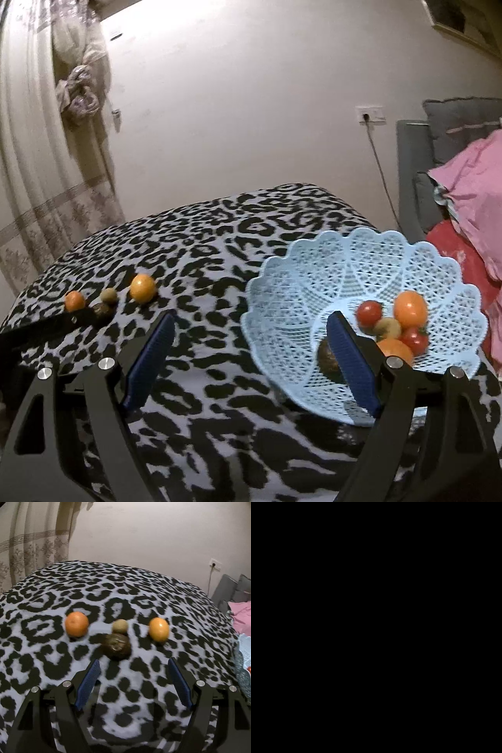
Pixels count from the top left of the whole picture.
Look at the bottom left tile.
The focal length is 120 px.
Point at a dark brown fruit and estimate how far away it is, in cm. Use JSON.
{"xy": [117, 646], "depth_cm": 16.3}
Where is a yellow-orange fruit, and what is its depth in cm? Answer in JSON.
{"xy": [159, 629], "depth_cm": 19.7}
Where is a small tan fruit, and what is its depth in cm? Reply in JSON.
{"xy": [119, 625], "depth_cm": 19.3}
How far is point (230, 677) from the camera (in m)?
0.19
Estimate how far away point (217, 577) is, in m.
1.07
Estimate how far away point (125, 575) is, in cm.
38.1
